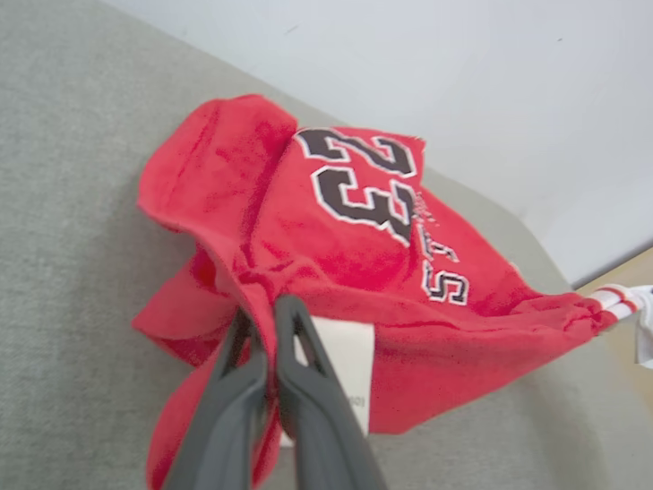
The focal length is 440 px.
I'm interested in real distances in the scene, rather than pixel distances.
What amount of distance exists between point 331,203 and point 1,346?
15.7cm

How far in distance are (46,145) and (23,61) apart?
2.40 inches

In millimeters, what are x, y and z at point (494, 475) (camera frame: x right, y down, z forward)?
(97, 136, 278)

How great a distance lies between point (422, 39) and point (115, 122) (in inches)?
22.01

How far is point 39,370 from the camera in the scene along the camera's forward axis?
134mm

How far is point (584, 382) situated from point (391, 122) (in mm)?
477

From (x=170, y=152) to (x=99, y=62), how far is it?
90mm

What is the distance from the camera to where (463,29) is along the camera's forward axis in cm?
67.4

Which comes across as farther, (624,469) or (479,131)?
(479,131)

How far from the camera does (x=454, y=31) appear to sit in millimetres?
671

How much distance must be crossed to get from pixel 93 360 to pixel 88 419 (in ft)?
0.066

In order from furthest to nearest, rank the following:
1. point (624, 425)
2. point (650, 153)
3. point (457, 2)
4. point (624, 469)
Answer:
point (650, 153), point (457, 2), point (624, 425), point (624, 469)

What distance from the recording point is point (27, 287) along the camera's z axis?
0.144 meters

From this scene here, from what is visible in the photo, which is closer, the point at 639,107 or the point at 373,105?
the point at 373,105

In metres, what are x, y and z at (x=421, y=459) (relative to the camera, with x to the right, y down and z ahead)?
(0.048, 0.111, 0.239)

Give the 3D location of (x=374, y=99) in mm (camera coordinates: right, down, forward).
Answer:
(75, -232, 729)

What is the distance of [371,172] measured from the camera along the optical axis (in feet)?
0.875

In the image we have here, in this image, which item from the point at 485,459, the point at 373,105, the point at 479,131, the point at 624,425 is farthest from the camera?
the point at 479,131

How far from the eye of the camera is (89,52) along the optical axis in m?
0.245

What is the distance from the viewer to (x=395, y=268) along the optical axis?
25.0 centimetres

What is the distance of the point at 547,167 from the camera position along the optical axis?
1013 millimetres

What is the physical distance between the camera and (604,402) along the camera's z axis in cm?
48.3

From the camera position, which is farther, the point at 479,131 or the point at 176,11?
the point at 479,131
